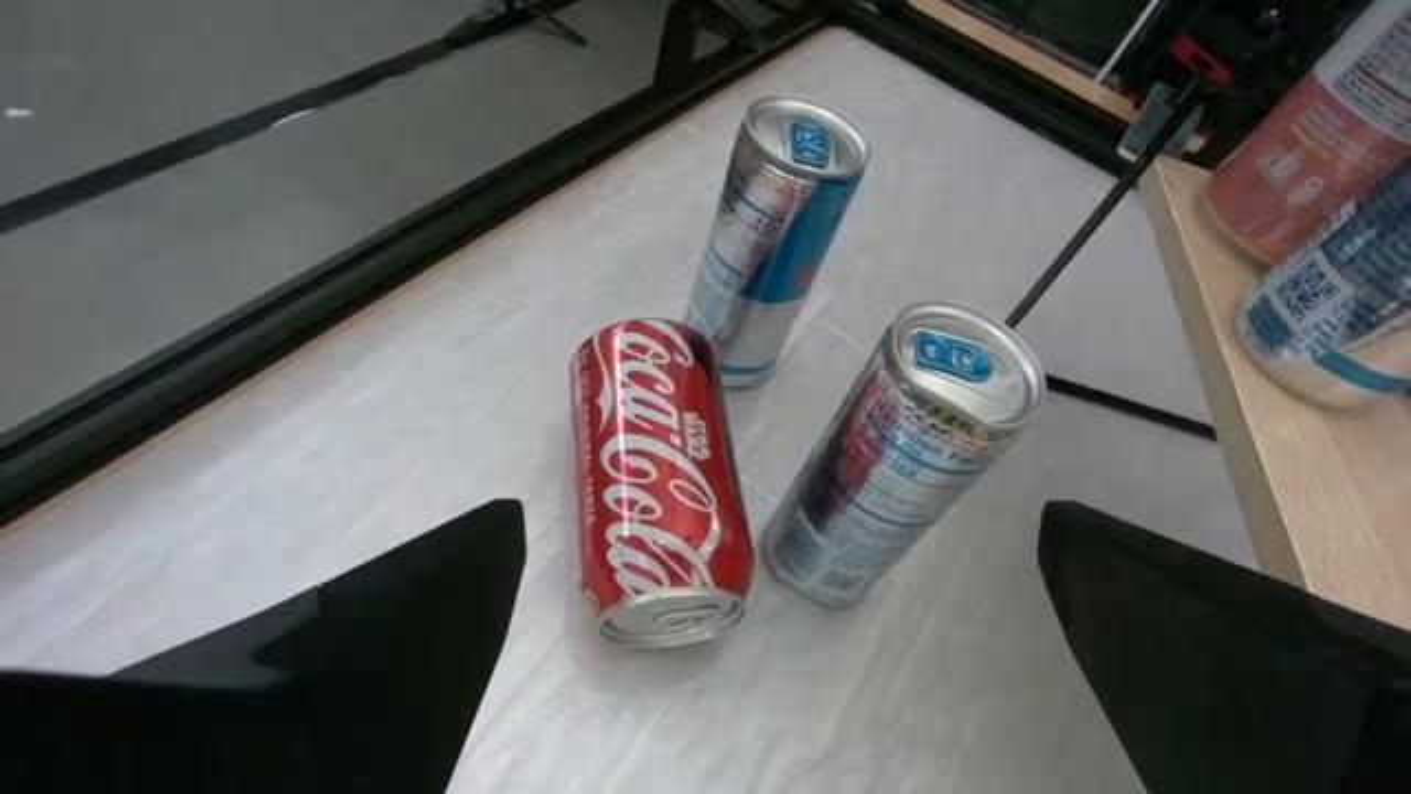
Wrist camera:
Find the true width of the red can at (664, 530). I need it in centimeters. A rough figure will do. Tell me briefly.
Edge to edge, the red can at (664, 530) spans 6 centimeters.
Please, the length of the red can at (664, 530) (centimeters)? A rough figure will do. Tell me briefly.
At its longest, the red can at (664, 530) measures roughly 13 centimeters.
